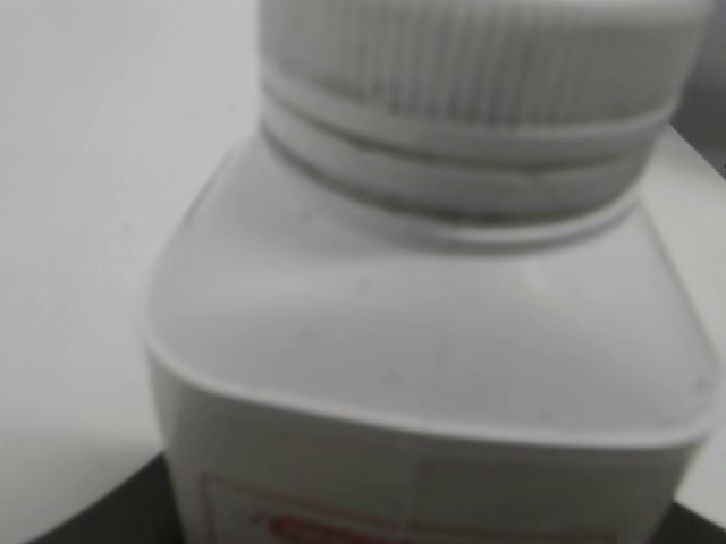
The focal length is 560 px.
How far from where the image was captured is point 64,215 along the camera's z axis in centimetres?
20.7

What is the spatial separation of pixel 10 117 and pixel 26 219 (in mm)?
86

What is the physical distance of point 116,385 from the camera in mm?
152

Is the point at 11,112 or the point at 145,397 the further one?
the point at 11,112

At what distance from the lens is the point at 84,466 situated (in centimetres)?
13.3

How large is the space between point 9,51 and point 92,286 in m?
0.21

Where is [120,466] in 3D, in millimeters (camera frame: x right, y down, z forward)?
(-58, 51, 134)

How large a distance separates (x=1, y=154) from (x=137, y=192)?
65 mm

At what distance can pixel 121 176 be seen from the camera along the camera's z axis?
230 millimetres

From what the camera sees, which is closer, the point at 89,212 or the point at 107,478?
the point at 107,478

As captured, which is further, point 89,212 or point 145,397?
point 89,212

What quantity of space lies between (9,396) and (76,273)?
4.9cm

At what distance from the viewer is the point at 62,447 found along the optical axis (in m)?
0.14

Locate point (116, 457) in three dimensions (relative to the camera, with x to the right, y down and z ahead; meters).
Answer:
(-0.060, 0.049, 0.136)

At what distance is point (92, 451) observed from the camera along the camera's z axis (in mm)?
136

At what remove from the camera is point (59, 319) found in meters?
0.17

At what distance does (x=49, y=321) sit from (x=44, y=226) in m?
0.05

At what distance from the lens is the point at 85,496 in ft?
0.42

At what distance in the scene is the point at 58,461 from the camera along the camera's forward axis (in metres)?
0.13

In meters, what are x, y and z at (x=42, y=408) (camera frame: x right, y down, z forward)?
(-0.082, 0.040, 0.144)

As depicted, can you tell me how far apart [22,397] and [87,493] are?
0.117ft
